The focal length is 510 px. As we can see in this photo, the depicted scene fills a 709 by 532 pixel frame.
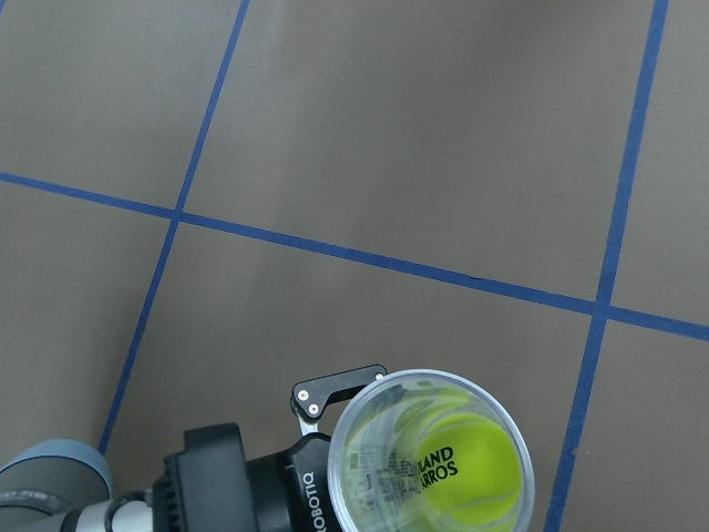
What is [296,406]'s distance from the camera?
0.961ft

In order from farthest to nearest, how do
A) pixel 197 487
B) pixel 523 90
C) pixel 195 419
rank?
1. pixel 195 419
2. pixel 523 90
3. pixel 197 487

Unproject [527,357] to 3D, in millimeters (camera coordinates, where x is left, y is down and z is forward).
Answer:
(-131, 70, 385)

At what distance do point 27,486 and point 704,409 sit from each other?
430 millimetres

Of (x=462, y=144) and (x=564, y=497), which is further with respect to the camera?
(x=462, y=144)

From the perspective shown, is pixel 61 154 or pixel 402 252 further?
pixel 61 154

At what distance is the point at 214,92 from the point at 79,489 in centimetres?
39.1

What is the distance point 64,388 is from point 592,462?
19.52 inches

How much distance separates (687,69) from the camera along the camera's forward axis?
38.7 cm

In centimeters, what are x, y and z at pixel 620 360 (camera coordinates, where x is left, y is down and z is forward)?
(-19.0, 6.9, 36.4)

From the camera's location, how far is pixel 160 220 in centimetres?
52.9

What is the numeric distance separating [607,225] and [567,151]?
6.7 centimetres

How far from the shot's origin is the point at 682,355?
1.156 ft

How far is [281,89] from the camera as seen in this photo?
1.671 ft

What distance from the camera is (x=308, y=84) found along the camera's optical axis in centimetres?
50.0

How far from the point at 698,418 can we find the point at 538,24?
0.33m

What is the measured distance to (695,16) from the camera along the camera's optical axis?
393 millimetres

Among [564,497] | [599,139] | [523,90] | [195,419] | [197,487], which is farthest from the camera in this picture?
[195,419]

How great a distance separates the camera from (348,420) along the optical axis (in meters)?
0.23

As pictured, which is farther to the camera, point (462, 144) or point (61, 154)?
point (61, 154)

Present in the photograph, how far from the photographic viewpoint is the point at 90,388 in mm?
516

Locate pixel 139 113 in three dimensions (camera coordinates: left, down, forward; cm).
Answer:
(23.9, -16.7, 56.7)

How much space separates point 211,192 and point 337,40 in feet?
0.64
